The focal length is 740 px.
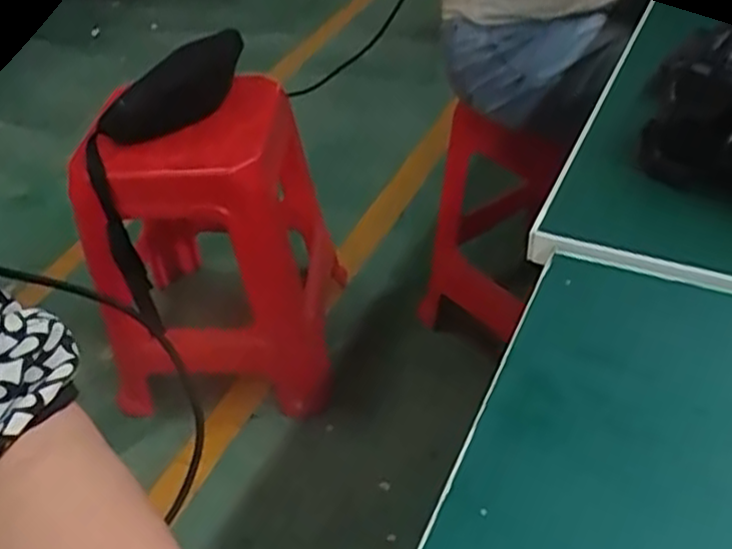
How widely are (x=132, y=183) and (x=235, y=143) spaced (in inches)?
6.04

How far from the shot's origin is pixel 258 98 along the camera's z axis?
3.797 ft

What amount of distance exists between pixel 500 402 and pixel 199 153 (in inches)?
32.39

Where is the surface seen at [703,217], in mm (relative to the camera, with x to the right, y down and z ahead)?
(201, -34, 443)

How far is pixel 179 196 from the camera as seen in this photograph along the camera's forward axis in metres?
1.048

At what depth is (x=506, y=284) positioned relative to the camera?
1241 millimetres

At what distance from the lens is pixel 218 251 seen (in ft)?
4.857

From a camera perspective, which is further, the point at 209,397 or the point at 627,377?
the point at 209,397

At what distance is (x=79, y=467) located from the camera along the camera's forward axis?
0.936ft

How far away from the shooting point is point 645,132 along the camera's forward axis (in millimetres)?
419

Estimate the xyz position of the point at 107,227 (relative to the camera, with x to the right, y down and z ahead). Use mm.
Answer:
(-372, -67, 1067)

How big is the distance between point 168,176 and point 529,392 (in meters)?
0.824

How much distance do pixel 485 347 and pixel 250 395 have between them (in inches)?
16.14

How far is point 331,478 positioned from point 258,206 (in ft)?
1.445

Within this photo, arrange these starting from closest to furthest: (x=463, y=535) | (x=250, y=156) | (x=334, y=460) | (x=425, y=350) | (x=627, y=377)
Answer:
1. (x=463, y=535)
2. (x=627, y=377)
3. (x=250, y=156)
4. (x=334, y=460)
5. (x=425, y=350)

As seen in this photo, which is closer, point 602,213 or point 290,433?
point 602,213

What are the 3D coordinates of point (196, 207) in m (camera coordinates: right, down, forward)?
(-0.244, -0.096, 1.067)

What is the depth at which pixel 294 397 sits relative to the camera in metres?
1.241

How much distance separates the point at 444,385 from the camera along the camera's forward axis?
127.3 centimetres

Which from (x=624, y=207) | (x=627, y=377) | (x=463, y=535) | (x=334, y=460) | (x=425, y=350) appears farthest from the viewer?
(x=425, y=350)

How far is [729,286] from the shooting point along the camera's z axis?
1.135ft

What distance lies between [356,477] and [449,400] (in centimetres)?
22.3

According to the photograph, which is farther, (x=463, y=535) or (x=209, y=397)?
(x=209, y=397)
